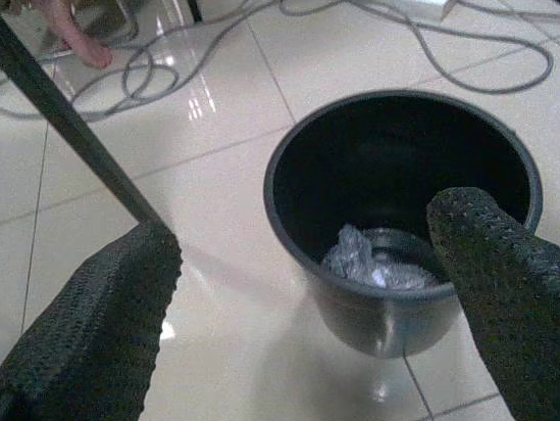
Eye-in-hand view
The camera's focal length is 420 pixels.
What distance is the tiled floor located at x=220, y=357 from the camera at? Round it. 61cm
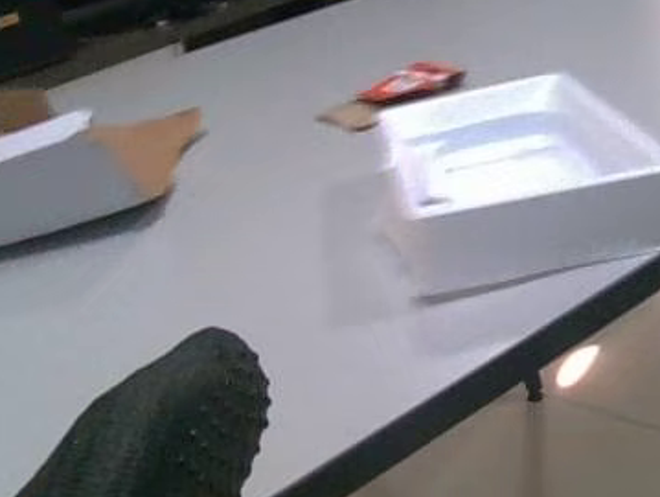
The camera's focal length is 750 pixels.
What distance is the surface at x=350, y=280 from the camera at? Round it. 36cm
